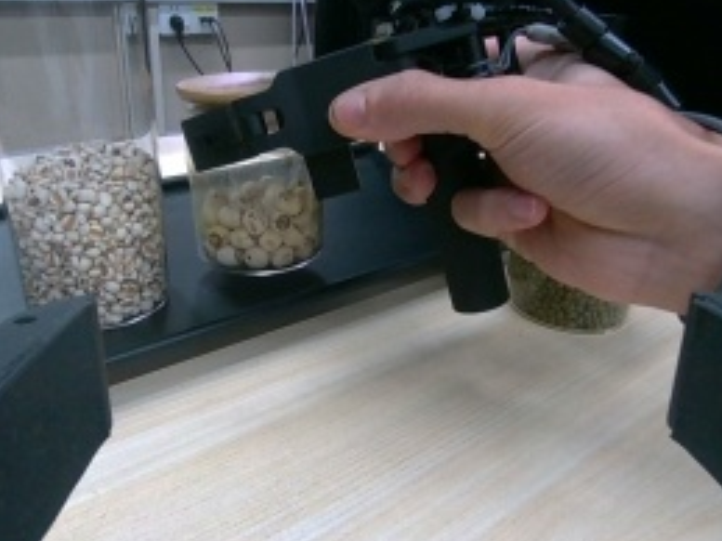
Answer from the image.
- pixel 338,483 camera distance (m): 0.203
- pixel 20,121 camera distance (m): 0.217
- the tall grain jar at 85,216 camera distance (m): 0.236
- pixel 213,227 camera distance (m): 0.304
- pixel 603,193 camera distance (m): 0.196
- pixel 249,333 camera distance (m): 0.281
